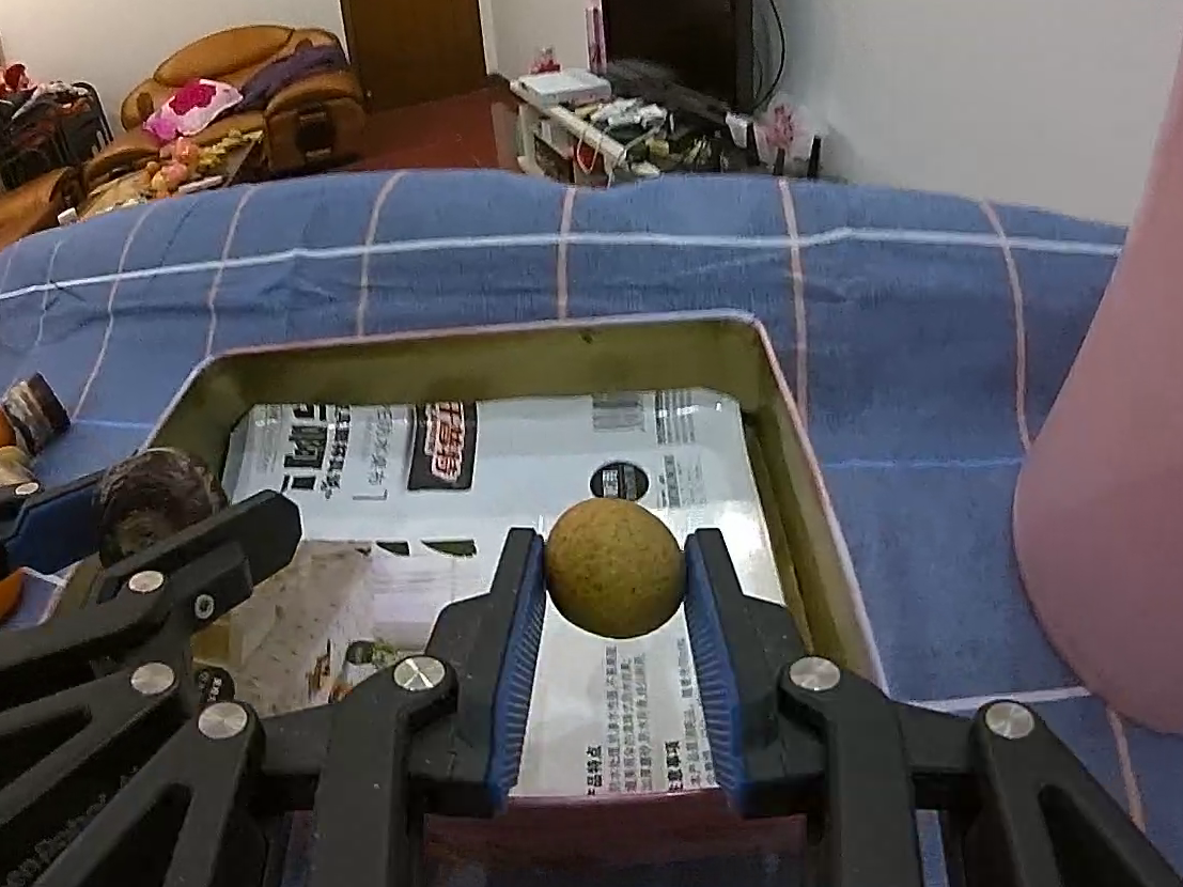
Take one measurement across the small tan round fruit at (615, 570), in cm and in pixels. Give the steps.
Physical size ≈ 2.5 cm
Opposite edges: (615, 499), (615, 638)
Size in the image = 638 - 499 = 139 px
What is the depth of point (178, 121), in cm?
261.0
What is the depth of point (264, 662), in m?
0.162
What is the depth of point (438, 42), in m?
3.818
